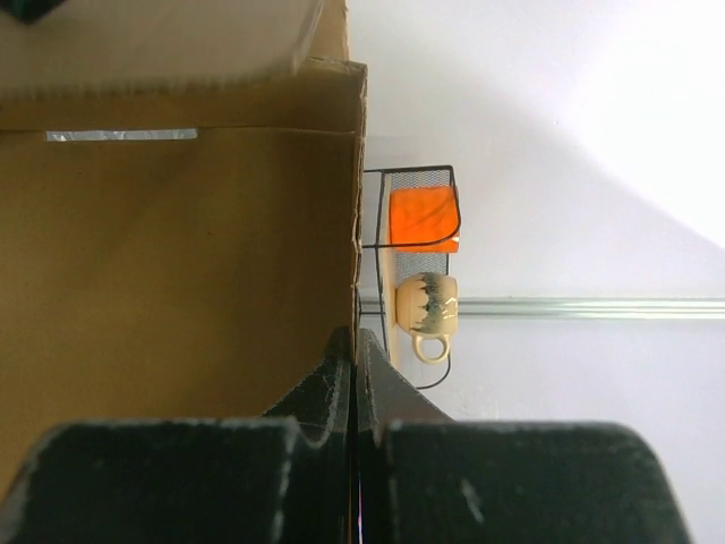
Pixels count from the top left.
Q: If I'm looking through this camera, how far away is the spot at (455, 104)? No need to be exact. Write numbers in words.
A: twenty-three inches
Q: Can you tell how far the spot at (169, 142) is from the camera? No need to be exact. Write numbers in words.
A: six inches
Q: How much distance lies between the spot at (656, 321) and the spot at (385, 304), point to point? No need to be exact. Write numbers in words.
A: twenty-one inches
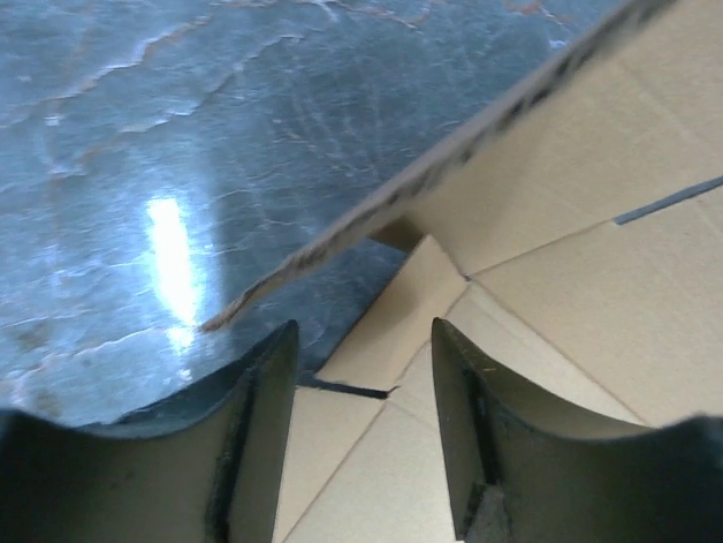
Q: If I'm looking through this camera, how far away is the spot at (629, 129)? No need to be exact. Write numbers in words.
A: four inches
Q: Can you tell how far the spot at (200, 236) is from the camera? No need to be exact. Write numbers in words.
A: seven inches
Q: How much distance lies between the spot at (357, 437) and the spot at (629, 129), point to point? No need to be exact. Write numbers in words.
A: six inches
